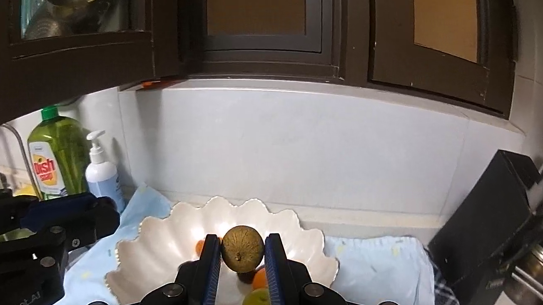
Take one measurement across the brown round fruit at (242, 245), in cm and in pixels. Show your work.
True size ≈ 2.3 cm
Endpoints: (242, 225), (242, 272)
Size in the image = 272 - 225 = 47 px
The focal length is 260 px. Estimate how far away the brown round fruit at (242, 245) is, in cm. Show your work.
Distance from the camera = focal length · true size / size in the image = 260 · 2.3 / 47 = 12.7 cm
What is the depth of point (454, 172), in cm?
32.7
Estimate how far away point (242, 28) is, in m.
0.447
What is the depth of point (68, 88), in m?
0.223
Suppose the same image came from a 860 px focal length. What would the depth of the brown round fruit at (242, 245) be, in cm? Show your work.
Distance from the camera = focal length · true size / size in the image = 860 · 2.3 / 47 = 42.1 cm
